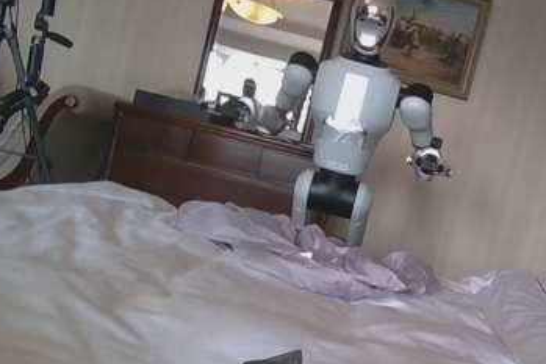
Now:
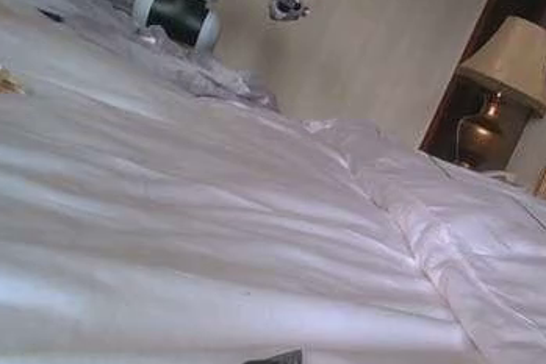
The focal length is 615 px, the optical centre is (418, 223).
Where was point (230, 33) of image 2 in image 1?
[383, 186]
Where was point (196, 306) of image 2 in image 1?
out of view
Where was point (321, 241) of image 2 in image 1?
out of view
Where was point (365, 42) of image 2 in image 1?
[510, 166]
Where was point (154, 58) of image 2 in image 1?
[312, 274]
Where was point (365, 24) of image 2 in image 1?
[507, 148]
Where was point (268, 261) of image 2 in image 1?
out of view
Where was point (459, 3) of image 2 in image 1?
out of view
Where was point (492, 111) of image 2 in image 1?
out of view
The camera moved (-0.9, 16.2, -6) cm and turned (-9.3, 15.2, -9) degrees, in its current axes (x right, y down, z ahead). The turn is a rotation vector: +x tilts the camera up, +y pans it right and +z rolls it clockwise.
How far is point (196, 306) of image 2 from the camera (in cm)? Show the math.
In image 1: out of view, so can't triangulate
Depth: about 25.9 cm
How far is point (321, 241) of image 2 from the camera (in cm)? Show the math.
In image 1: out of view, so can't triangulate
Depth: about 43.0 cm
